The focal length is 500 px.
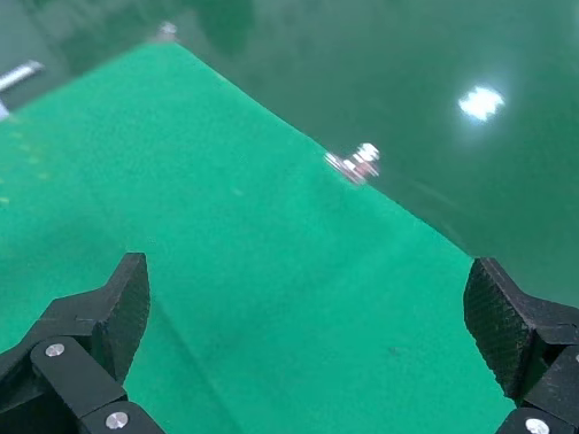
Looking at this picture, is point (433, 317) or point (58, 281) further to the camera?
point (58, 281)

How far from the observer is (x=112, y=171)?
839 millimetres

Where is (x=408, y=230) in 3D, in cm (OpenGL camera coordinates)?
(14.2, -1.6, -60.2)

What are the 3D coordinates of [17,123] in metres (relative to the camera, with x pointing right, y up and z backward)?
(-0.554, 0.191, -1.015)

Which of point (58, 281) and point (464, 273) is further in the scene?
point (58, 281)

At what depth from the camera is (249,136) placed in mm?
799

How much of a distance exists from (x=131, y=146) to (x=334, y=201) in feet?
1.332

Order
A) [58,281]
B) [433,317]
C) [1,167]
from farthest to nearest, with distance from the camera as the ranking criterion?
[1,167], [58,281], [433,317]

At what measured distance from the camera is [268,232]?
66.0 centimetres

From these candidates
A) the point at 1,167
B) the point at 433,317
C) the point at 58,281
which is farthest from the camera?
the point at 1,167

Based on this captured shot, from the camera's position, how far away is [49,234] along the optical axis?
78.3 cm

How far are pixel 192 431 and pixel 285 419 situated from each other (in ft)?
0.333

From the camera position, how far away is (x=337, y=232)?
629 millimetres

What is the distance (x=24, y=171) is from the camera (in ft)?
2.978

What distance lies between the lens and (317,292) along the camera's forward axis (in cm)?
58.2

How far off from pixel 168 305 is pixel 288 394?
0.203 m

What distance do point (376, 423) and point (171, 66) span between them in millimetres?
785

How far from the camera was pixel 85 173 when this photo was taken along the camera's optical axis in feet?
2.803

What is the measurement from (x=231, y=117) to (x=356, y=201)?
0.300m

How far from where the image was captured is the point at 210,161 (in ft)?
2.569

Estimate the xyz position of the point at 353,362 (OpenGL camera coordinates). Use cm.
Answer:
(6.6, -15.2, -51.8)

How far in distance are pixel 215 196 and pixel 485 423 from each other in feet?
1.493

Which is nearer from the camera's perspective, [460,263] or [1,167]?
[460,263]
